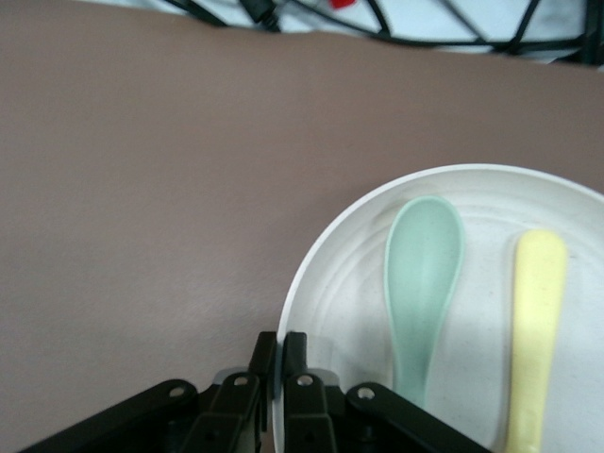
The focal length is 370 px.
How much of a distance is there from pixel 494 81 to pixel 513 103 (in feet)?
0.060

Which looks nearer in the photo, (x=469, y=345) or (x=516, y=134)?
(x=469, y=345)

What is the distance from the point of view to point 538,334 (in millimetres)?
167

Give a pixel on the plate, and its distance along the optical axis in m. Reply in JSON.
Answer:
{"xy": [349, 283], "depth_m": 0.178}

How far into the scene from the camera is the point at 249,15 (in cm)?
25.3

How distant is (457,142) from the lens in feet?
0.698

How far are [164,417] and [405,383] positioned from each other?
0.351ft

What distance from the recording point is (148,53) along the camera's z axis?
0.250 m

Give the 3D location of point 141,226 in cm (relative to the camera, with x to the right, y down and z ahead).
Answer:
(-9.6, -0.2, 21.3)

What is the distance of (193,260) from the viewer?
0.205m

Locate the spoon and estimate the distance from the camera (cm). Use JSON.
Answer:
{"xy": [423, 274], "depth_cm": 17.2}

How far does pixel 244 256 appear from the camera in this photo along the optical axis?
0.203 meters

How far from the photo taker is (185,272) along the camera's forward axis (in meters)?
0.203

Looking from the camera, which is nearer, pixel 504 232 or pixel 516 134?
pixel 504 232

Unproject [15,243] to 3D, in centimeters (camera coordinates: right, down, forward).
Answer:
(-17.3, 0.7, 21.7)

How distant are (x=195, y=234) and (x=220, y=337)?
2.34 inches

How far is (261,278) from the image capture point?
0.199 m

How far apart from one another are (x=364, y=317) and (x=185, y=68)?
19.8cm

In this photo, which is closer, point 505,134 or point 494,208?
point 494,208
